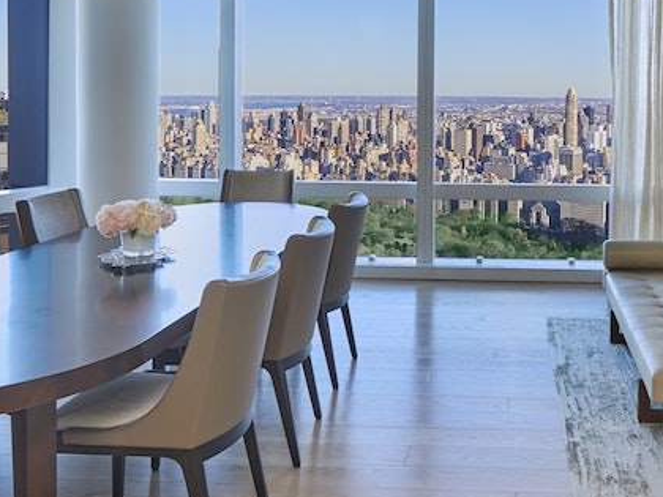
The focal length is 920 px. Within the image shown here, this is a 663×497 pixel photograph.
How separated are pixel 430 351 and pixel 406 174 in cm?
238

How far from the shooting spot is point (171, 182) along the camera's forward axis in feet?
24.7

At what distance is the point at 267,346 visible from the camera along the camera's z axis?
3316mm

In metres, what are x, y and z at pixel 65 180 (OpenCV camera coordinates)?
(-1.96, -0.53, 7.32)

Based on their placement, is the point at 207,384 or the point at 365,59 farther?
the point at 365,59

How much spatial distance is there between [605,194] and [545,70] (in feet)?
3.48

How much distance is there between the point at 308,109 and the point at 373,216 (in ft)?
3.20

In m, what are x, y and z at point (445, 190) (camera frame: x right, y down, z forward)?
(0.89, -0.45, 7.04)

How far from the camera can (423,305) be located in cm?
614

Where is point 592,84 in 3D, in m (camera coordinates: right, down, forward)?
(1.99, -1.25, 6.74)

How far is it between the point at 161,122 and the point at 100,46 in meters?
0.78

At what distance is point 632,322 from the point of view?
161 inches

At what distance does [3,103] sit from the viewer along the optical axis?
6.79 meters

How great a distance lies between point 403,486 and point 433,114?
13.6ft

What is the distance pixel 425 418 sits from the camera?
156 inches

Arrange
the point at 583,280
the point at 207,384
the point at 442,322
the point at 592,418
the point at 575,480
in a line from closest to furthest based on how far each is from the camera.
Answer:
the point at 207,384, the point at 575,480, the point at 592,418, the point at 442,322, the point at 583,280

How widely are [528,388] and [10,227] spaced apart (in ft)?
13.3

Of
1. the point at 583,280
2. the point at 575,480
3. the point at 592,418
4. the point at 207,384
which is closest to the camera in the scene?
the point at 207,384

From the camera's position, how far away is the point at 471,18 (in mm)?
6849

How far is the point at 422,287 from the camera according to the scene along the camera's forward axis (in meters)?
6.72

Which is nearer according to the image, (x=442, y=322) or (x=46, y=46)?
(x=442, y=322)

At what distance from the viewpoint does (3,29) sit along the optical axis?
6.73 metres

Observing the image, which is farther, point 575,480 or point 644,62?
point 644,62
